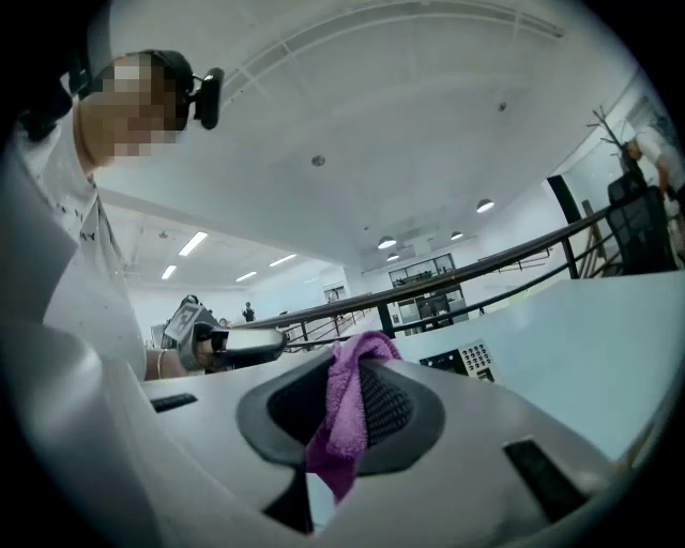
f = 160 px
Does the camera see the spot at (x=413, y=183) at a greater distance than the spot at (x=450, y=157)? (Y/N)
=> Y.
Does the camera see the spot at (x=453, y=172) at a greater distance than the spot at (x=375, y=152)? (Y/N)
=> Y.
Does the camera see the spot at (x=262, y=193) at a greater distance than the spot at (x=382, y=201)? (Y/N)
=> N.
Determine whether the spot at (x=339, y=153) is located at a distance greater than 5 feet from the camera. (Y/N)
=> Y.
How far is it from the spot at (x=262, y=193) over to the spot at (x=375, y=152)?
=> 6.8 feet.
